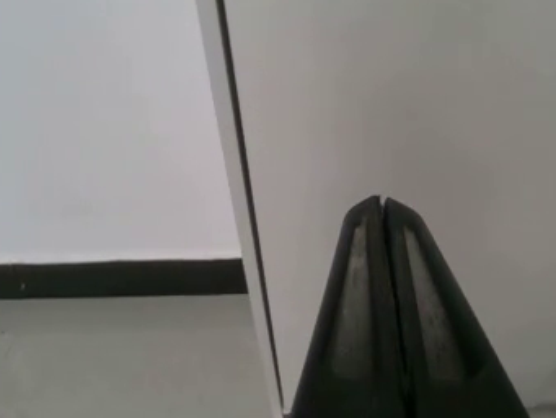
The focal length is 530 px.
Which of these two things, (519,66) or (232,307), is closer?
(519,66)

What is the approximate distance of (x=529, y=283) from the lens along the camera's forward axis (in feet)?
1.114

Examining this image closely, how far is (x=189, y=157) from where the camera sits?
62.0 cm

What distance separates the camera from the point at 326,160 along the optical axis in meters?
0.280

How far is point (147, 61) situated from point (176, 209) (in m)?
0.190

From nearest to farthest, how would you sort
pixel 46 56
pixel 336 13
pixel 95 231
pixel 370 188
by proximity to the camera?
pixel 336 13
pixel 370 188
pixel 46 56
pixel 95 231

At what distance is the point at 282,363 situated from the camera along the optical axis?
0.403 m

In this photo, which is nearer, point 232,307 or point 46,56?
point 46,56

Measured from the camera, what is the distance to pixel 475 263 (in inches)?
12.91

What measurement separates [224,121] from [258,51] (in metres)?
0.039

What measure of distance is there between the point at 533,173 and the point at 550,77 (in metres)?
0.058

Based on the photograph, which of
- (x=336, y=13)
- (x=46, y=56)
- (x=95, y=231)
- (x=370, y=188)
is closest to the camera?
(x=336, y=13)

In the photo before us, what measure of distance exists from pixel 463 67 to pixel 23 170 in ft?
1.814

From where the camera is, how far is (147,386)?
668mm

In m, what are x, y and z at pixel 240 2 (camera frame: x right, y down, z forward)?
(-0.015, -0.085, 0.229)

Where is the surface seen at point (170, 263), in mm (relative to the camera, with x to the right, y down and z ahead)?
(-140, 73, 723)

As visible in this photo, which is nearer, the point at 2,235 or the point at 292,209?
the point at 292,209

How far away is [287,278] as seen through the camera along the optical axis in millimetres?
340

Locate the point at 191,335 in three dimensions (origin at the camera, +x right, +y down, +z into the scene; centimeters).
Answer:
(-11.2, 16.6, 71.1)

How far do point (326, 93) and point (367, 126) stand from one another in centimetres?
2.8

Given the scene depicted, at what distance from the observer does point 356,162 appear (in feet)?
0.918

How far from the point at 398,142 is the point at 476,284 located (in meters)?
0.130

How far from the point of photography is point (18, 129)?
612 mm
